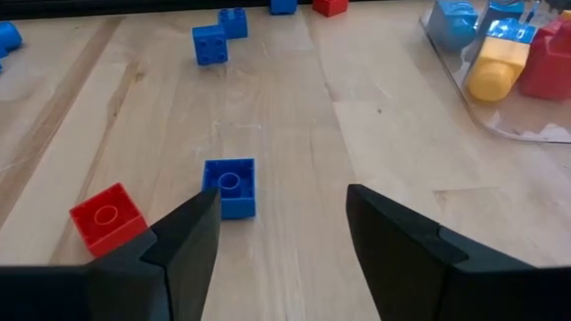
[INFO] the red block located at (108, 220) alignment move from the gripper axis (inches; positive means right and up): (-3.7, -2.0)
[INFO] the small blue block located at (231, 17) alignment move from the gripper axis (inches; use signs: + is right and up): (-1.5, 2.4)
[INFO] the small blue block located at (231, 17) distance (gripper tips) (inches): 12.2
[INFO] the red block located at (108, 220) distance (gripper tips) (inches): 4.9
